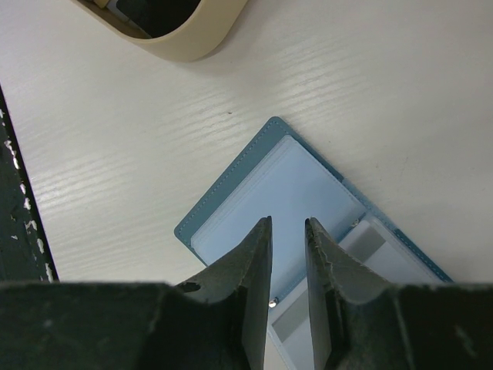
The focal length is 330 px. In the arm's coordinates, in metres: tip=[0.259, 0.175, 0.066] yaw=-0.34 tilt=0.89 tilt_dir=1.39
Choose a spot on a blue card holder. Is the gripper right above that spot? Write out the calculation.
Blue card holder: pixel (280, 183)
Going straight down, the gripper lands at: (307, 211)
Error right in the picture: about -0.015 m
Error up in the picture: about 0.018 m
Picture right, in the arm's axes = (cos(yaw), sin(yaw)) = (cos(-0.34), sin(-0.34)) = (0.943, -0.333)
Picture up, in the arm's axes = (-sin(yaw), cos(yaw)) = (0.333, 0.943)
Move = error right * picture right + error up * picture up = -0.015 * (0.943, -0.333) + 0.018 * (0.333, 0.943) = (-0.008, 0.022) m
Target = tip + move = (0.259, 0.175) + (-0.008, 0.022) = (0.251, 0.197) m
Distance to move = sqrt((-0.008)^2 + 0.022^2) = 0.023 m
Lined up (within 0.02 m)? 0.023 >= 0.02, so no
